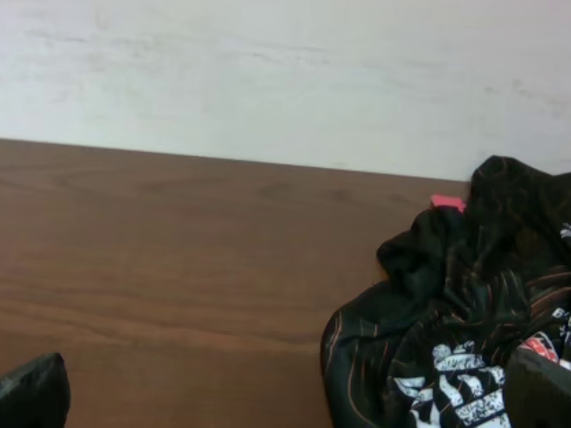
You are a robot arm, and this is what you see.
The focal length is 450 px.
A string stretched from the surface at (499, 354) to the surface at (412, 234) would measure 0.142 metres.
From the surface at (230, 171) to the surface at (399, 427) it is 0.385 metres.
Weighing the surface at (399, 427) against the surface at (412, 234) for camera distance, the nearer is the surface at (399, 427).
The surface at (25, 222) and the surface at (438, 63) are 0.495 metres apart.
